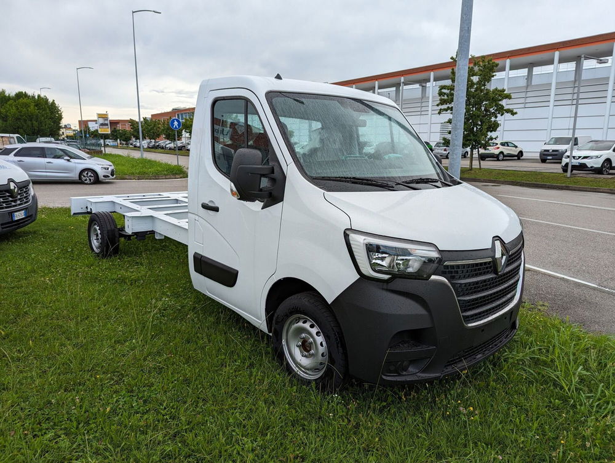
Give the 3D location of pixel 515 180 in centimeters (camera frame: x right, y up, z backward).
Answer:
(911, 224, -1970)

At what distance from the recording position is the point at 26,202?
7055 mm

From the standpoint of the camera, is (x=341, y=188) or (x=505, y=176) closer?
(x=341, y=188)

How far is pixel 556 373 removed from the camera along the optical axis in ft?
10.7

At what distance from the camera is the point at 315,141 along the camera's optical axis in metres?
3.18

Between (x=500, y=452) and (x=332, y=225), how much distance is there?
1621 millimetres

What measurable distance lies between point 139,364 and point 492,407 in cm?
253

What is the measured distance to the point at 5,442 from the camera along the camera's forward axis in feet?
8.35

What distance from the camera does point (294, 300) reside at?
2.97 m

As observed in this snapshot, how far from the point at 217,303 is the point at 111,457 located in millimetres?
2181

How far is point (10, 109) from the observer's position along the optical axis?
61.9 metres

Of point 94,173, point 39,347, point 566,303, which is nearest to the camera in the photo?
point 39,347

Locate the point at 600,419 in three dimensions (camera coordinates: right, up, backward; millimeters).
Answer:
(1859, -1194, -2850)

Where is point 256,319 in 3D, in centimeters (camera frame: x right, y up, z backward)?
(-39, -67, -340)

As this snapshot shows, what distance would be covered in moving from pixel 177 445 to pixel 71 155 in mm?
17997

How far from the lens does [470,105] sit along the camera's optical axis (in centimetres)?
2225

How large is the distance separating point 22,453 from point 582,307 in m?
5.13

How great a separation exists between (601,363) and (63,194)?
14.8 metres

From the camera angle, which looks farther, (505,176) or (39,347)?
(505,176)

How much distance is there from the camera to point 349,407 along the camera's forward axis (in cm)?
290

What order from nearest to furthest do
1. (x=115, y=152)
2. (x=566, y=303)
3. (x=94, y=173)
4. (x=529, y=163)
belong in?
(x=566, y=303) < (x=94, y=173) < (x=529, y=163) < (x=115, y=152)

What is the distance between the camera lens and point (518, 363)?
3.47m

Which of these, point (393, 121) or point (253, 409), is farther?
point (393, 121)
